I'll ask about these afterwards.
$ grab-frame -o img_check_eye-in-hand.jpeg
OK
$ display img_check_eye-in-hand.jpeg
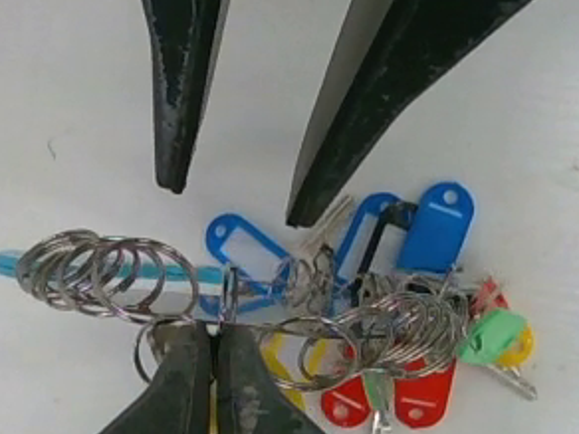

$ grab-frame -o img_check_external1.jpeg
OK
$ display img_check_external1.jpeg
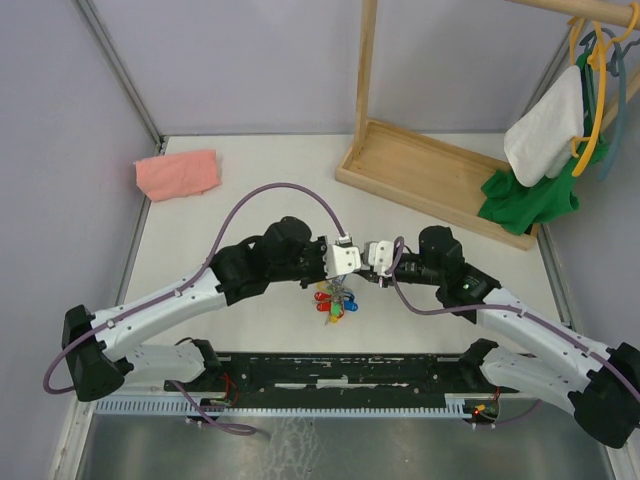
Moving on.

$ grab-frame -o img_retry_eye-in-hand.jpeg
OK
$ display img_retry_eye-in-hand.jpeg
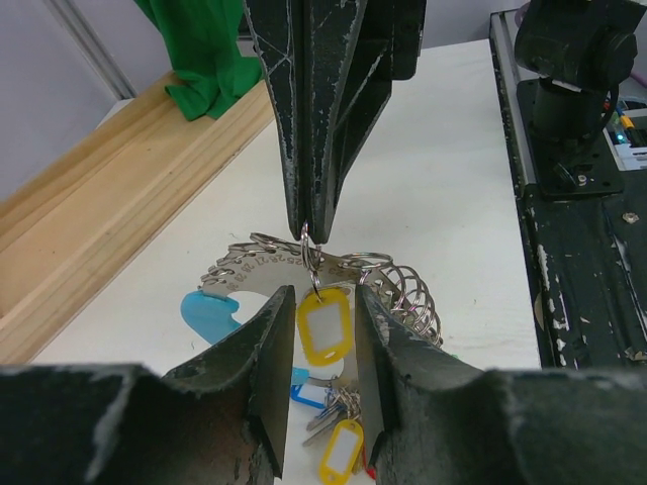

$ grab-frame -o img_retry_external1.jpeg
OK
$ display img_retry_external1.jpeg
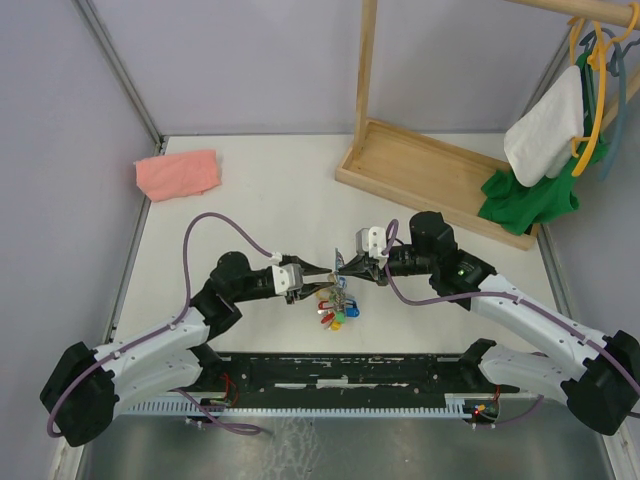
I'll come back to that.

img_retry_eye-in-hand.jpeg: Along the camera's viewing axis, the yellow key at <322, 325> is six inches out.
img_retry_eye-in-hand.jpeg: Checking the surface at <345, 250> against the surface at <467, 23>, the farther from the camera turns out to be the surface at <467, 23>.
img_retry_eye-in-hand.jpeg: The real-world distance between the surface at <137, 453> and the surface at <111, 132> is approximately twenty-eight inches.
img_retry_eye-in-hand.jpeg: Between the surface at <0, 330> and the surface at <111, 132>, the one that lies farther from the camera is the surface at <111, 132>.
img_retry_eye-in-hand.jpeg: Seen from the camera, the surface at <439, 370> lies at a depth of three inches.
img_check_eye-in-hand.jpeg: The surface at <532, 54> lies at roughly thirteen inches from the camera.
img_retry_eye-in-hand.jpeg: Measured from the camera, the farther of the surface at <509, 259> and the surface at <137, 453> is the surface at <509, 259>.
